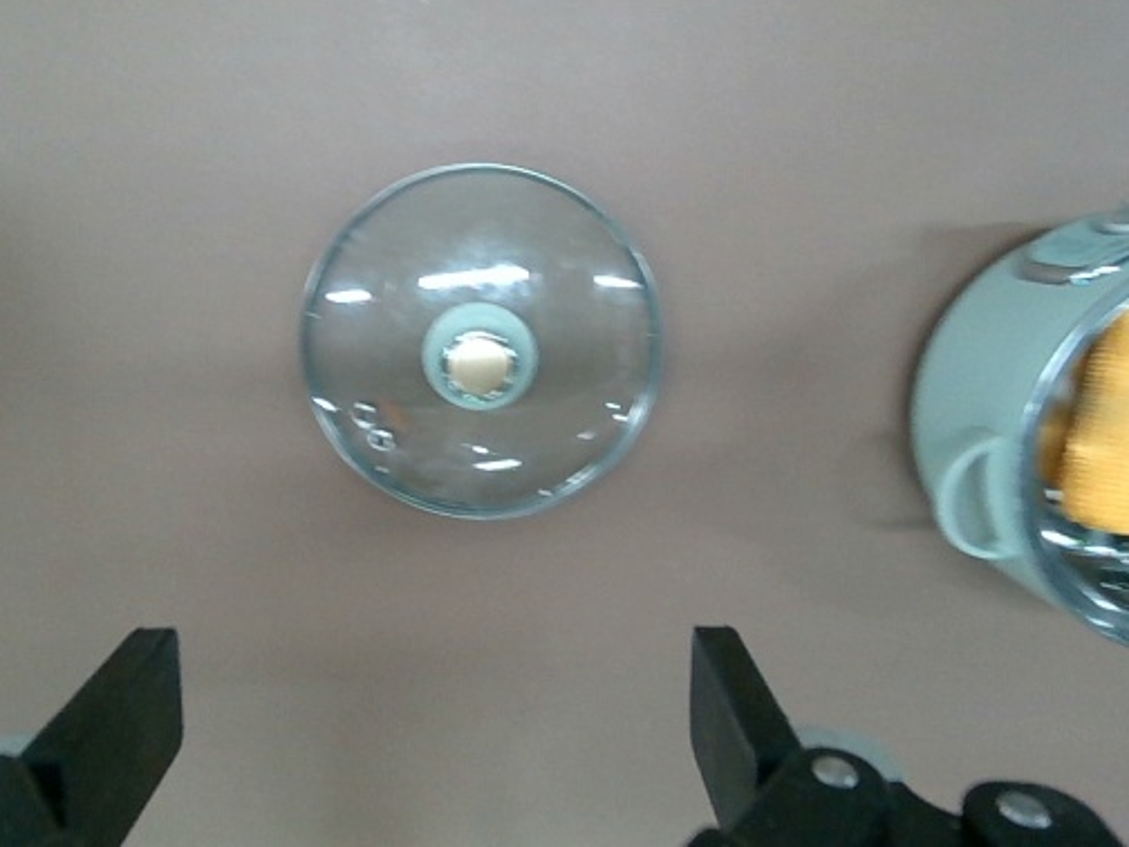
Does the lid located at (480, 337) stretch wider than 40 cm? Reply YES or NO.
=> NO
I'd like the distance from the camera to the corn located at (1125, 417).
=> approx. 50.5 cm
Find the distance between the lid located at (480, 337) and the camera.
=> approx. 55.3 cm
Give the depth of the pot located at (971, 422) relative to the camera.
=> approx. 50.5 cm
